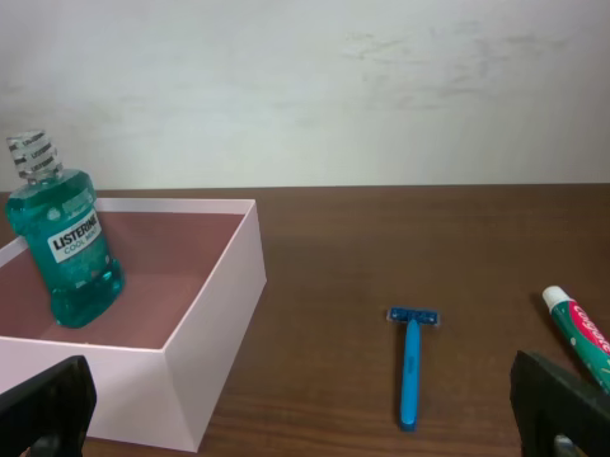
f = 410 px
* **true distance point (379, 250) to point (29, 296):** 34.6 cm
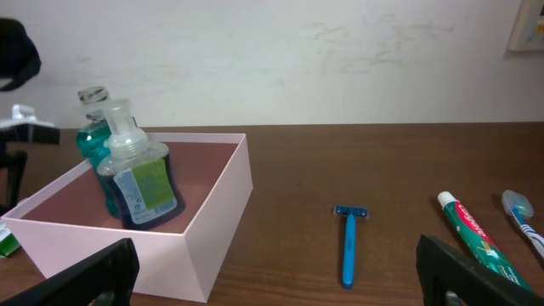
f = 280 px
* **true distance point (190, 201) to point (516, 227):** 41.3 cm
